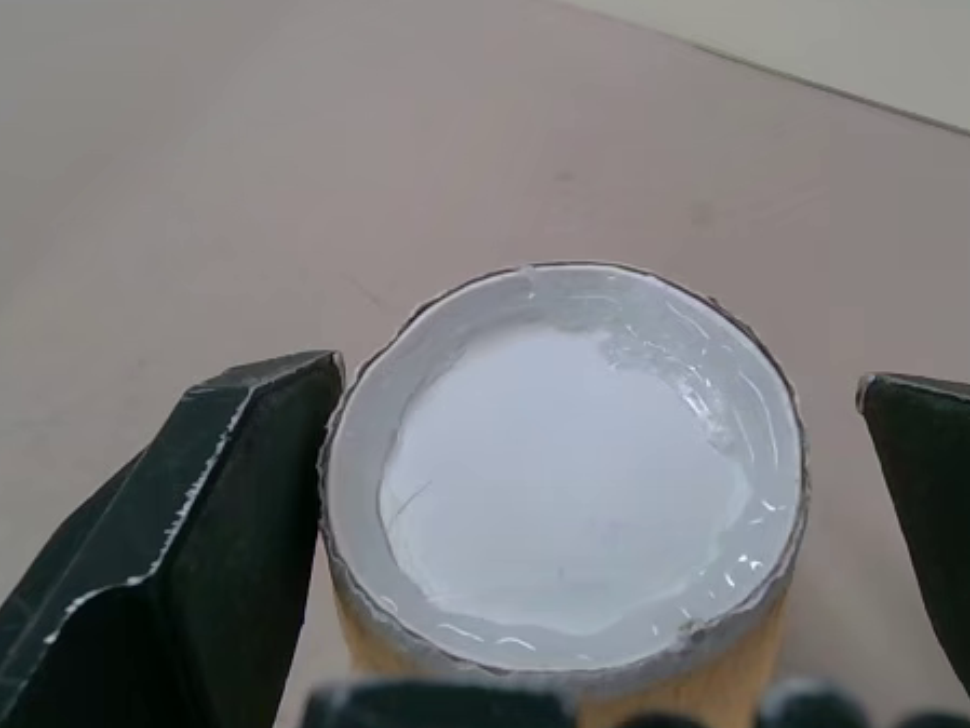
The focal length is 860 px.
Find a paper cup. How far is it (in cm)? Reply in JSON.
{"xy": [564, 465], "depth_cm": 8.8}
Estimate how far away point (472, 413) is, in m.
0.091
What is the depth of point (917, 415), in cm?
9.0
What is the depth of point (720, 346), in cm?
9.3
